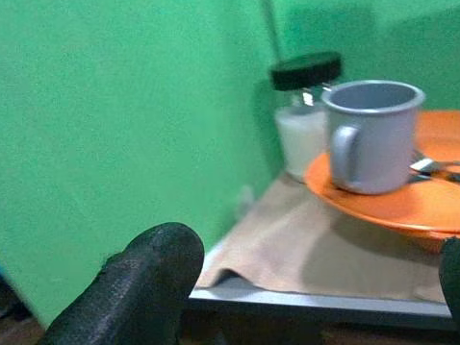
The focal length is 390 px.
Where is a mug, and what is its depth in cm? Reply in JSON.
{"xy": [371, 135], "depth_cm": 30.9}
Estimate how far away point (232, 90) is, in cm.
45.7
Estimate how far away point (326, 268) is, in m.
0.37
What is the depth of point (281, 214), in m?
0.47
